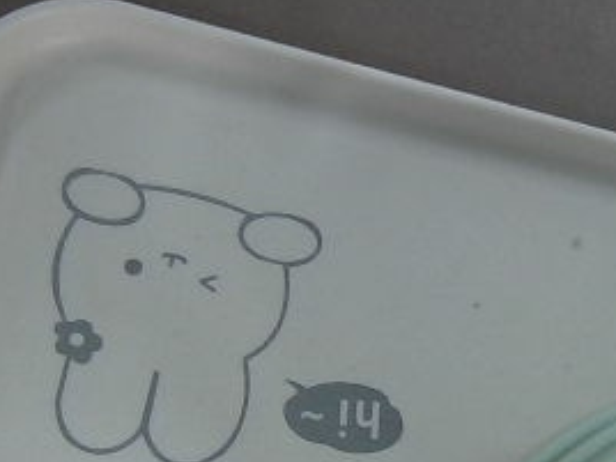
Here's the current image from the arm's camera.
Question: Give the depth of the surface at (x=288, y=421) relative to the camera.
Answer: 245 millimetres.

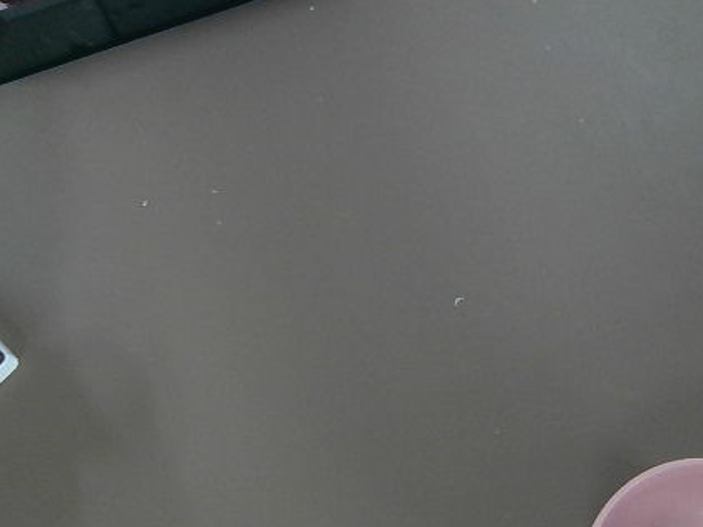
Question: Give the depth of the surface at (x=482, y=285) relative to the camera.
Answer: 485 millimetres.

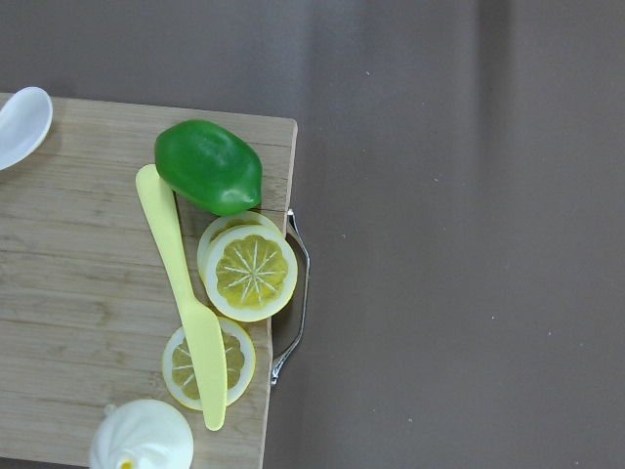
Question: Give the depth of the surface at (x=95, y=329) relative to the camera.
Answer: 294 millimetres.

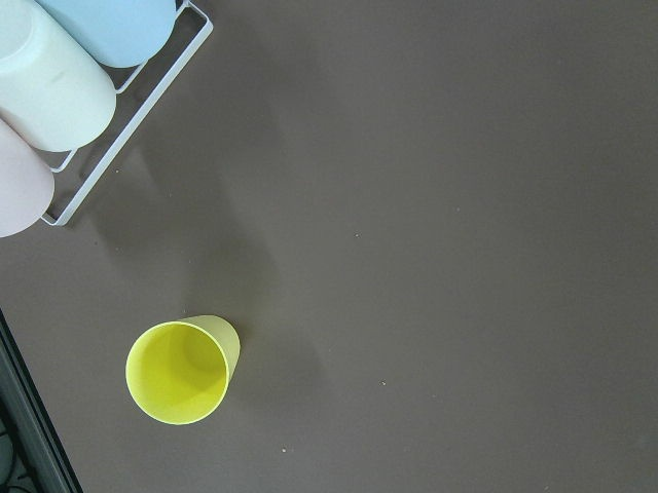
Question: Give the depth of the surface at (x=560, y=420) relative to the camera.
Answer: 416 millimetres.

